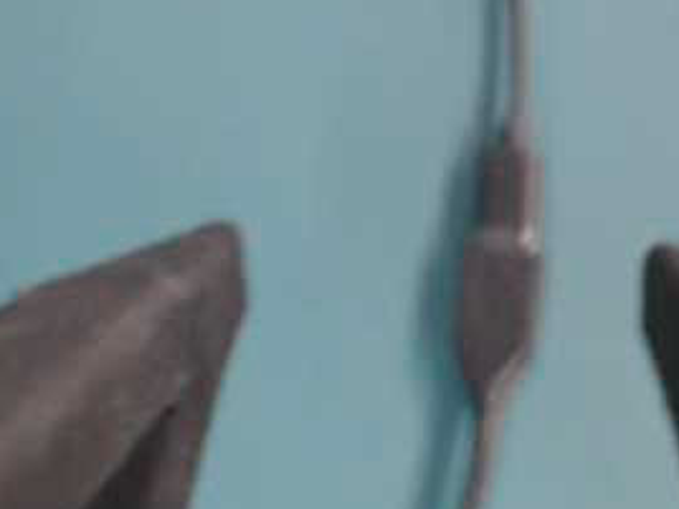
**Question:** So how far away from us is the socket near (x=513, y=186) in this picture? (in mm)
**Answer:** Approximately 331 mm.

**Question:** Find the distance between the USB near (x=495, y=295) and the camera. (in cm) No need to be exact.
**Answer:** About 33 cm.

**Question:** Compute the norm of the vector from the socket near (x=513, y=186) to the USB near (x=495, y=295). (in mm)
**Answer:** I'd say 23 mm.

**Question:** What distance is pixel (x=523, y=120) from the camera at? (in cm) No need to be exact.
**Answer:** Depth: 34 cm.

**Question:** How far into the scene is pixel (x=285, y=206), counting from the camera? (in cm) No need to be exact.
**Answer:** Looks like 34 cm.

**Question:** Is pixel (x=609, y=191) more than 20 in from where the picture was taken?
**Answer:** No

